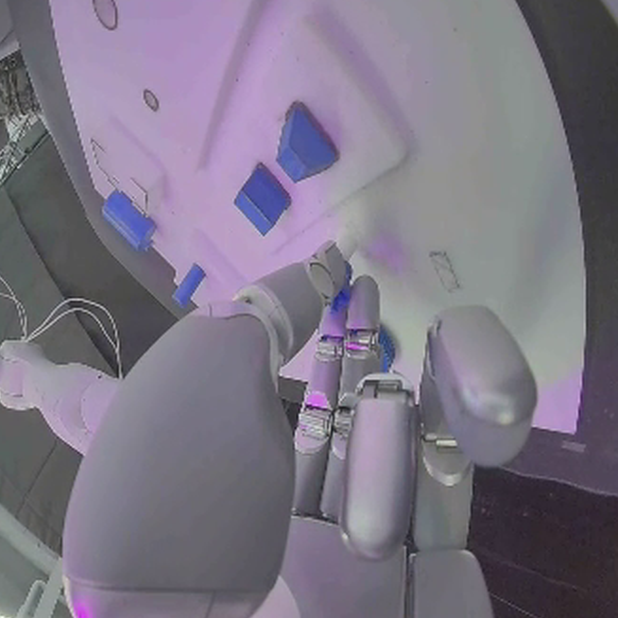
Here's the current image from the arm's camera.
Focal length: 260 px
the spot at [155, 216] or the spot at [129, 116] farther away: spot at [155, 216]
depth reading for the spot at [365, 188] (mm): 109
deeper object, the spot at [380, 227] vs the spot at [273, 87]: spot at [380, 227]
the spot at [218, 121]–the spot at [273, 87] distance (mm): 42
